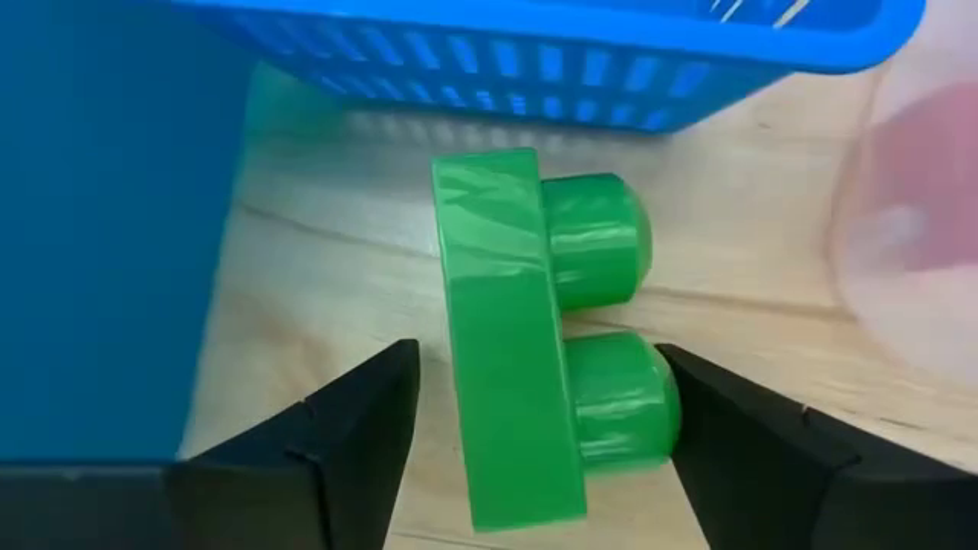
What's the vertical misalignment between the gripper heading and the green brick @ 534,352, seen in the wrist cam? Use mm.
16 mm up
